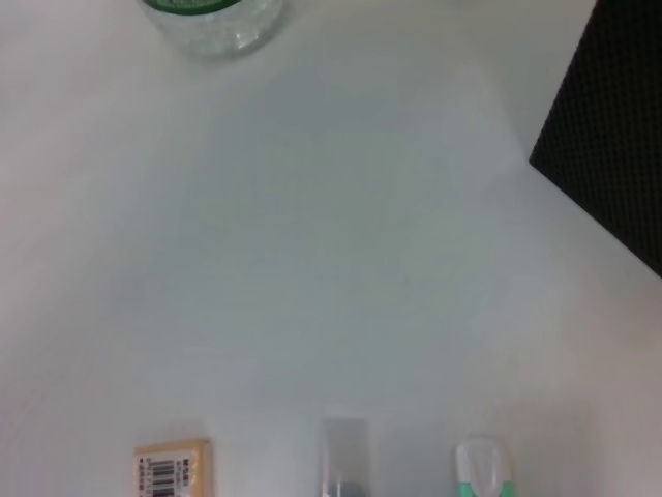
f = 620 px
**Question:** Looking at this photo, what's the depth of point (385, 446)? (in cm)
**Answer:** The depth is 19.8 cm.

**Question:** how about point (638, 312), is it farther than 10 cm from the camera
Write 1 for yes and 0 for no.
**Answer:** 1

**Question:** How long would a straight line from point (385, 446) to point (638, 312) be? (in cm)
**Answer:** Estimated: 9.2 cm.

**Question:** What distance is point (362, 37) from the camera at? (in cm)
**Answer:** Maybe 24.8 cm.

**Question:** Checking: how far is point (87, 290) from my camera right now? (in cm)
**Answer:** 22.5 cm.

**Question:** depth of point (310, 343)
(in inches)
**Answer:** I'd estimate 8.3 in.

